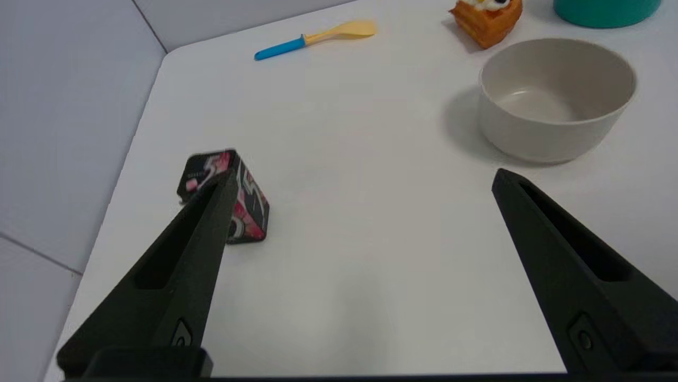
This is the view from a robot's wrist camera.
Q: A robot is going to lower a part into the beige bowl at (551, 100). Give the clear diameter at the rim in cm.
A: 11 cm
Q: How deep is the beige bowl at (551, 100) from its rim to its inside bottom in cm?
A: 5 cm
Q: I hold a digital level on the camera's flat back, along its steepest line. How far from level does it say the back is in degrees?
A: 40°
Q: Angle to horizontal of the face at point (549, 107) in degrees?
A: 9°
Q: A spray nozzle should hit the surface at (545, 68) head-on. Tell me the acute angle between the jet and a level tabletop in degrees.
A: 9°
